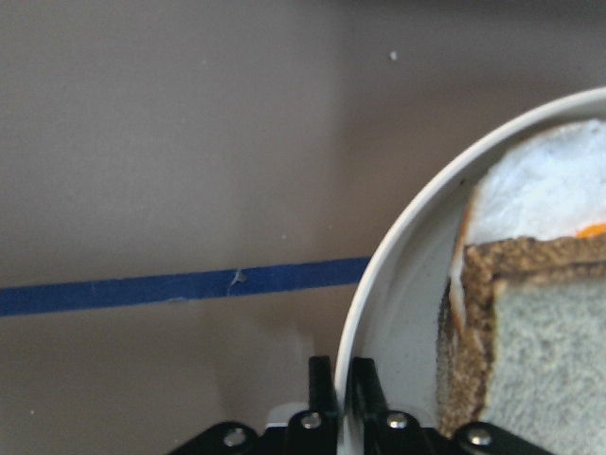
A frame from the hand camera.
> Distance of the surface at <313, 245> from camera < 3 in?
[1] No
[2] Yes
1
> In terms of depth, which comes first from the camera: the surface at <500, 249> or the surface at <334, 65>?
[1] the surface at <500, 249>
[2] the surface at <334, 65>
1
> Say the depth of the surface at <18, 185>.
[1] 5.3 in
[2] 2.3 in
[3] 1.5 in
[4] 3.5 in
1
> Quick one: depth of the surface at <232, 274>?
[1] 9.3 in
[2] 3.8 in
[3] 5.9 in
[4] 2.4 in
3
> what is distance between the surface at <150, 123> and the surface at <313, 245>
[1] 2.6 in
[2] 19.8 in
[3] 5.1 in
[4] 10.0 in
1
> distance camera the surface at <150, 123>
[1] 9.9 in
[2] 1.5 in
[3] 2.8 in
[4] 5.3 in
4
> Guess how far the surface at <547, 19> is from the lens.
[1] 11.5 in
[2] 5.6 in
2
